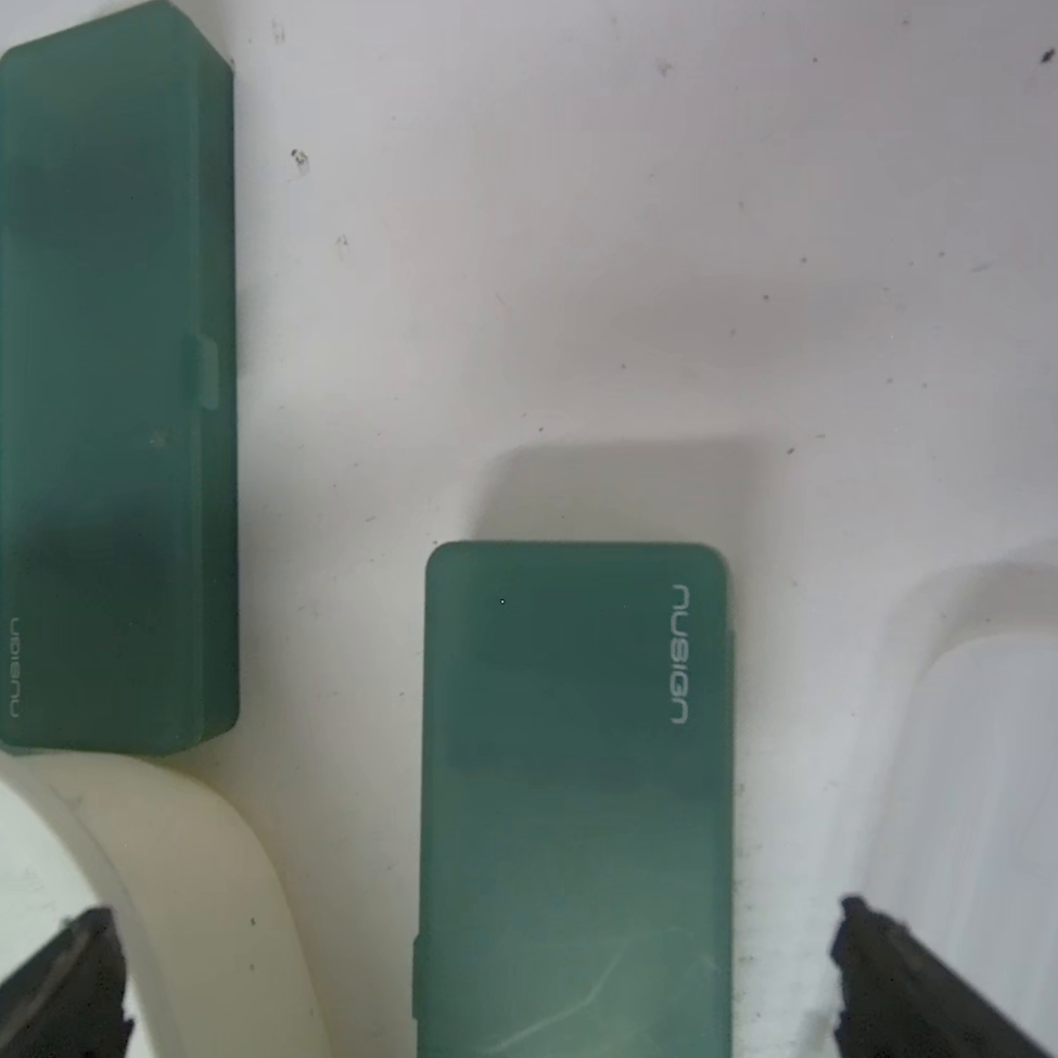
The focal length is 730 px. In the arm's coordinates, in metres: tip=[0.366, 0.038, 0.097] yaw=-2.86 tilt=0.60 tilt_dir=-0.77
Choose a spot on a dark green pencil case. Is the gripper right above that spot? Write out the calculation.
Dark green pencil case: at (574, 846)
Going straight down, the gripper lands at: (565, 799)
Gap right in the picture ≈ 0.002 m
Gap up in the picture ≈ -0.009 m
Picture right, in the arm's axes = (cos(yaw), sin(yaw)) = (cos(-2.86), sin(-2.86)) = (-0.961, -0.278)
Picture up, in the arm's axes = (-sin(yaw), cos(yaw)) = (0.278, -0.961)
Move = gap right × picture right + gap up × picture up = 0.002 × (-0.961, -0.278) + (-0.009) × (0.278, -0.961) = (-0.004, 0.008) m
New position = tip + move = (0.366, 0.038) + (-0.004, 0.008) = (0.362, 0.046) m
Distance to move = √((-0.004)² + 0.008²) = 0.009 m
Lined up (within 0.02 m)? 0.009 < 0.02, so yes
